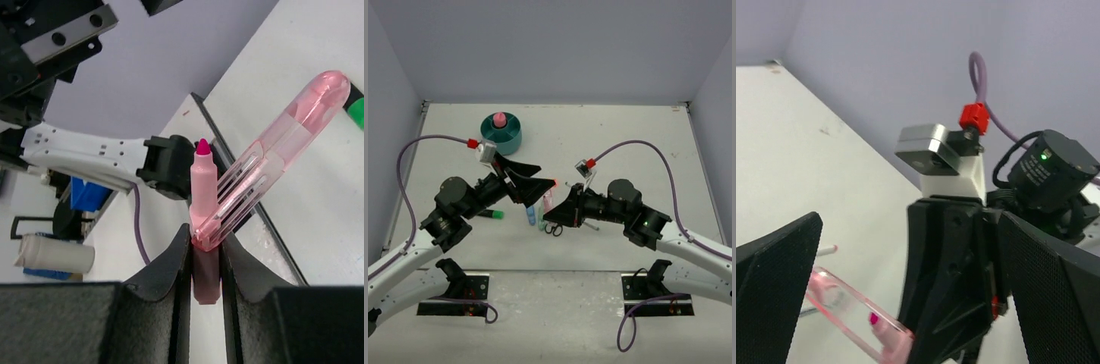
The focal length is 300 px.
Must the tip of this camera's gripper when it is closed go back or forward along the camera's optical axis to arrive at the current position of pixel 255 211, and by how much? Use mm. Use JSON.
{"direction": "forward", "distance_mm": 285}

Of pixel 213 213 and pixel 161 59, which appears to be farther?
pixel 161 59

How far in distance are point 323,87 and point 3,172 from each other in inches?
130.57

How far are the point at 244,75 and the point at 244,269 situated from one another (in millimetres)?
562

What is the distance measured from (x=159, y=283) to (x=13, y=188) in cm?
324.9

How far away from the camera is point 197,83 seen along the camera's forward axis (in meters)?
0.707

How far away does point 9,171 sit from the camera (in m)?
3.045

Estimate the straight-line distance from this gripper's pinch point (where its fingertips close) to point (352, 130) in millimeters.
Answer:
302

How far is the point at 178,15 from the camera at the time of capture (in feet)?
1.978

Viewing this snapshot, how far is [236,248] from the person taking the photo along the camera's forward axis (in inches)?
4.10

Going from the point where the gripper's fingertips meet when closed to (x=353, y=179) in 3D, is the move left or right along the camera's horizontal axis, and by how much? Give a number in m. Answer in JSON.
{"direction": "right", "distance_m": 0.191}

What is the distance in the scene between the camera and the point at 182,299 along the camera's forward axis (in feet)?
0.255

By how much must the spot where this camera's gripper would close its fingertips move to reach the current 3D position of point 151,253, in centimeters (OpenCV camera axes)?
(-7.8, 13.2, 49.7)

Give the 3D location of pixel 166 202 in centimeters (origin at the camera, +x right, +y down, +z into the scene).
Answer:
(-3.3, 4.4, 65.7)

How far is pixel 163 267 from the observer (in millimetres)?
89

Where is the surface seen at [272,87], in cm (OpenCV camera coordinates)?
(15.6, -16.4, 50.3)

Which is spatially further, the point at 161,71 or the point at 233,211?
the point at 161,71

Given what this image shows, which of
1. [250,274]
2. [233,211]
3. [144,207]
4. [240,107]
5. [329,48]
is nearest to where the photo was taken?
[250,274]

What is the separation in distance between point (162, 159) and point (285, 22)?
35.2 centimetres

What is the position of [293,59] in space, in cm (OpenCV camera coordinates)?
(18.6, -20.4, 48.1)

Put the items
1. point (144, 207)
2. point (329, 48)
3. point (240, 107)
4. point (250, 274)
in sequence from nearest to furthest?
point (250, 274), point (329, 48), point (240, 107), point (144, 207)

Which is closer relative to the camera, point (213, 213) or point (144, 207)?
point (213, 213)

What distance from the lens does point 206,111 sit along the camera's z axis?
65.4 centimetres

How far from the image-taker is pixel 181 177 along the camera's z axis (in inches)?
17.03

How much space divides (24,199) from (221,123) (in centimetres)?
278.6

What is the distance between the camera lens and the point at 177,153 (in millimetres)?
434
